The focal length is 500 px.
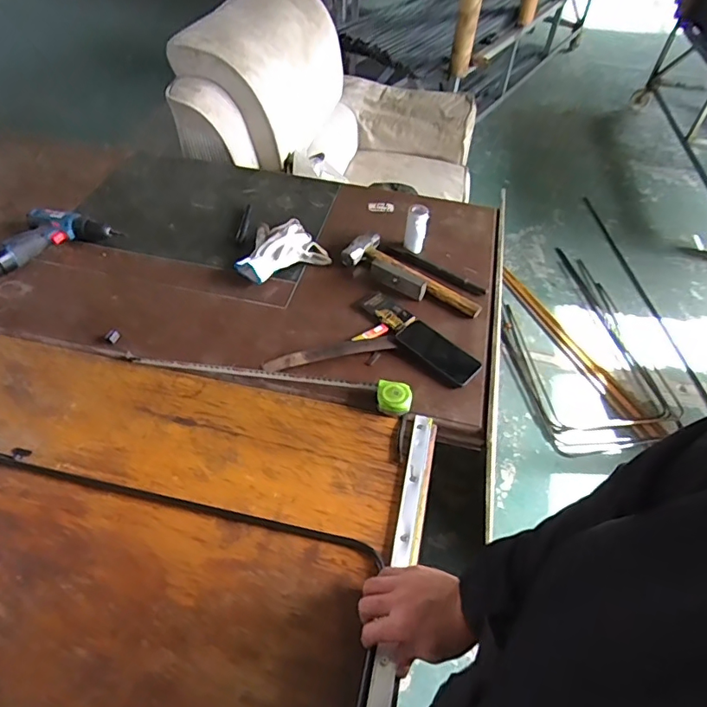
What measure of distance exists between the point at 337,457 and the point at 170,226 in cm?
70.8

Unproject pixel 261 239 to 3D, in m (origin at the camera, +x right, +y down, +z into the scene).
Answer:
(-0.196, -0.244, 1.088)

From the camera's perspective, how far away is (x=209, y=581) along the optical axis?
0.667 metres

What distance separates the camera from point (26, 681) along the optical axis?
23.27 inches

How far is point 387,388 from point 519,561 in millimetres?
377

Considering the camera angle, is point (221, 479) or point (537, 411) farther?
point (537, 411)

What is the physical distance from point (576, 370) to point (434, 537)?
2.915 ft

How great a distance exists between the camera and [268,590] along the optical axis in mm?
662

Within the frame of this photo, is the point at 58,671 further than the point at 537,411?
No

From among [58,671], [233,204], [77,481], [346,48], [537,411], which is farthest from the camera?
[346,48]

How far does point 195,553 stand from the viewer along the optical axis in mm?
692

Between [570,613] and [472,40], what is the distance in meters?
2.673

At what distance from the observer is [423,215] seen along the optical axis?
3.460ft

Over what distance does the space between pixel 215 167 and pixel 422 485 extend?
3.456ft

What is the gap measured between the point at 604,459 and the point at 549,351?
0.485 meters

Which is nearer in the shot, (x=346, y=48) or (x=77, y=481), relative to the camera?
(x=77, y=481)

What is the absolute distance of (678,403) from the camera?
1.819 metres

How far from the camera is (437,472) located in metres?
1.569

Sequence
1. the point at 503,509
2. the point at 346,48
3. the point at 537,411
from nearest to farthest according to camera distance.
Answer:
the point at 503,509
the point at 537,411
the point at 346,48

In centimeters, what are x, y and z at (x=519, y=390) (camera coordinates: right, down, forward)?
(60.8, 13.7, 182.8)

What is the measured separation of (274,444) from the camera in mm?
801

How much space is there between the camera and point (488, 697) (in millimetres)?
315

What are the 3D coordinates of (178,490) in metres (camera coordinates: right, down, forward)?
(-0.258, 0.202, 0.750)
